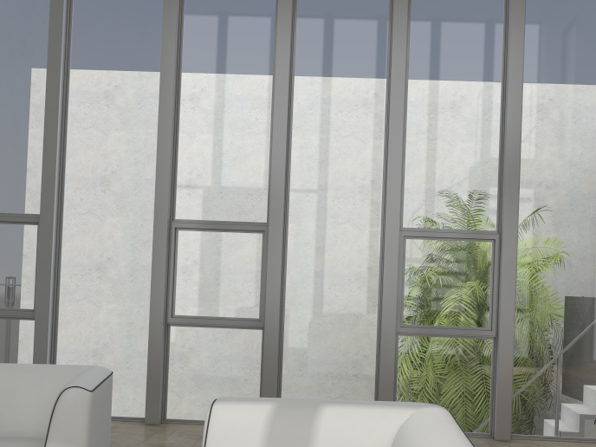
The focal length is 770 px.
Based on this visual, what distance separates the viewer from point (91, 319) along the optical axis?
6232mm

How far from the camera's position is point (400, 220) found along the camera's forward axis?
607 centimetres

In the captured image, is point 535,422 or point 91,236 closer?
point 535,422

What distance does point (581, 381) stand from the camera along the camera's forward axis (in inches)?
232

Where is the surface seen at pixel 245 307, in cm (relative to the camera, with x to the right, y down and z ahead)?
(-42, 68, 614)

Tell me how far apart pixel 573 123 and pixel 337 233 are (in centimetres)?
206

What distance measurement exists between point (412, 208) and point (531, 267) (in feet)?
3.43

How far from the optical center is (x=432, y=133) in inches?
241

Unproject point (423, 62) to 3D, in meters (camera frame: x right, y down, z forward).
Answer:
(1.00, -1.28, 6.18)

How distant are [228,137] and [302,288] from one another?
135 centimetres

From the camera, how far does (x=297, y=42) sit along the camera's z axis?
20.6 feet

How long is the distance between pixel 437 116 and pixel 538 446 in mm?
2670

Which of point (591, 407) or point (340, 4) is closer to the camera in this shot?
point (591, 407)

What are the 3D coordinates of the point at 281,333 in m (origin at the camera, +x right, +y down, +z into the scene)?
(-0.13, 0.88, 6.10)

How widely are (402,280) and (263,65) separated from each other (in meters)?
2.05

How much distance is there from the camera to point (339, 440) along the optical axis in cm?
283

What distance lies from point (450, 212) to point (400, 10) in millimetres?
1634

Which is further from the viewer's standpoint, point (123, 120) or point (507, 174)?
point (123, 120)

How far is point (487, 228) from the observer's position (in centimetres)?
604

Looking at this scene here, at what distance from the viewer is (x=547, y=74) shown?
610 centimetres

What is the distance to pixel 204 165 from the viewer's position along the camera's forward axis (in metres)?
6.25
